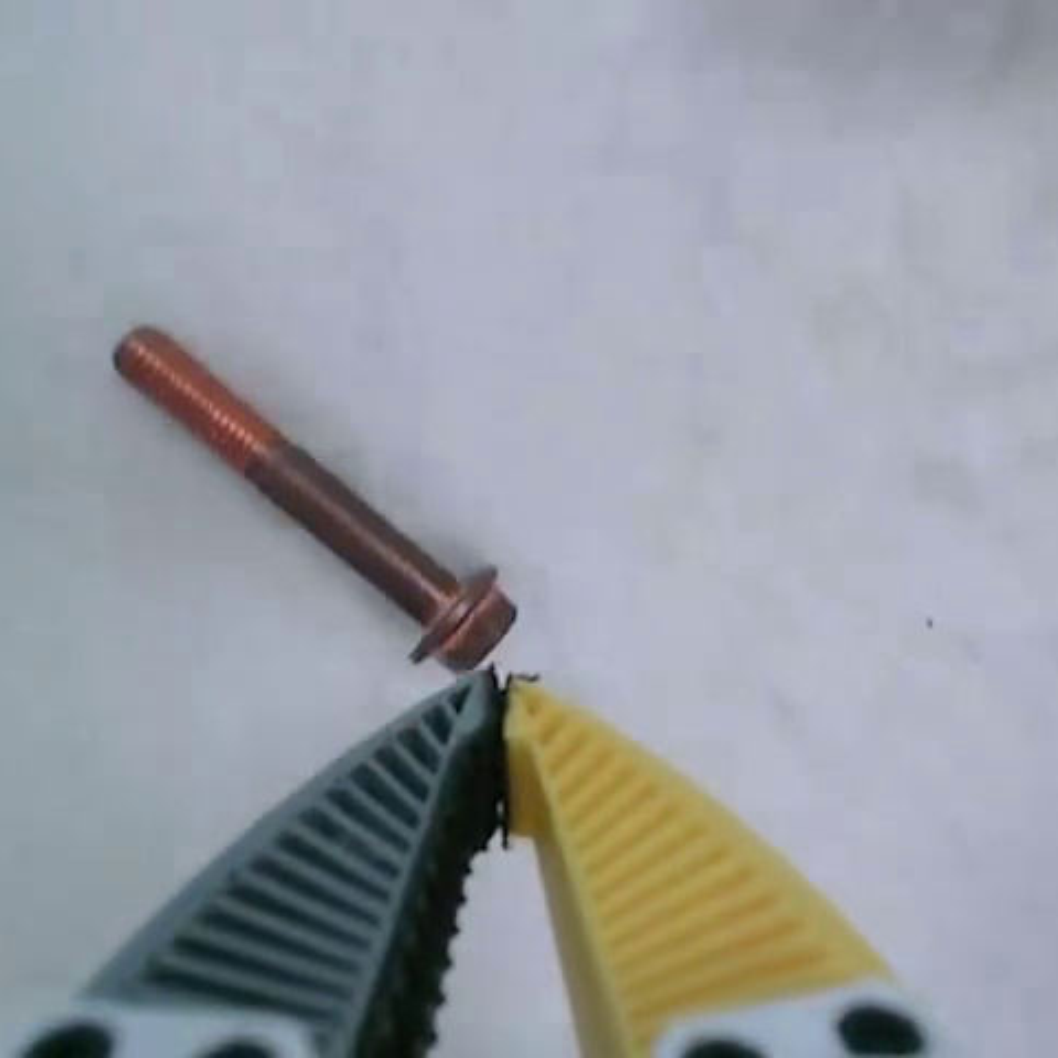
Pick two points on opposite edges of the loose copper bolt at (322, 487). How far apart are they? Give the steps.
Real span ≈ 7.4 cm
Edges: (159, 328), (490, 651)
Span in the image = √((490 - 159)² + (651 - 328)²) = 462 px
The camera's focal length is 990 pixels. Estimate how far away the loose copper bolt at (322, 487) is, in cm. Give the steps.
Distance from the camera = focal length × real span / span in the image = 990 × 7.4 / 462 = 15.9 cm
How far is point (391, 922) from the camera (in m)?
0.09
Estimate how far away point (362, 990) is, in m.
0.08
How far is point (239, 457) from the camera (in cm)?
15.8
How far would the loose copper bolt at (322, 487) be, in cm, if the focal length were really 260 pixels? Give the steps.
Distance from the camera = focal length × real span / span in the image = 260 × 7.4 / 462 = 4.2 cm
